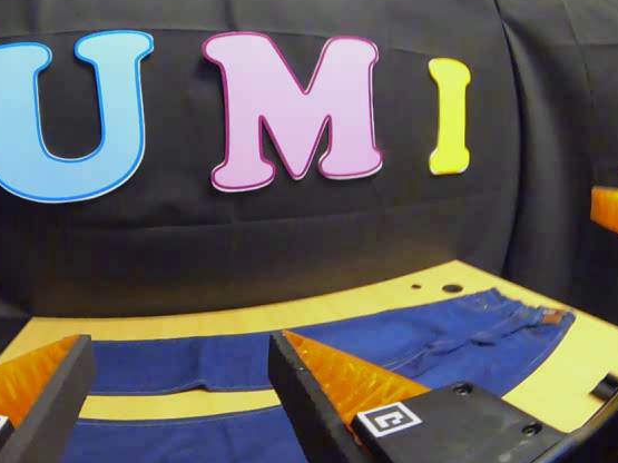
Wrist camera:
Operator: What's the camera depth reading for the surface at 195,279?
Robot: It's about 65.3 centimetres away.
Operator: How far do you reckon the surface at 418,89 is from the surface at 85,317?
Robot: Looks like 89.0 centimetres.
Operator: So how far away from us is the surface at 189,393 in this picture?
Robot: Looks like 49.2 centimetres.
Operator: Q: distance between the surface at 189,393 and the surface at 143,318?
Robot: Roughly 27.6 centimetres.
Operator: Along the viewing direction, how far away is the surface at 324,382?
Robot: Estimated at 11.0 centimetres.
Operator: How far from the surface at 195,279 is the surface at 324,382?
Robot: roughly 58.8 centimetres
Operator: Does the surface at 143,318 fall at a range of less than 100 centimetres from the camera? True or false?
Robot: true
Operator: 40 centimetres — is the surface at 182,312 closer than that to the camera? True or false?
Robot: false
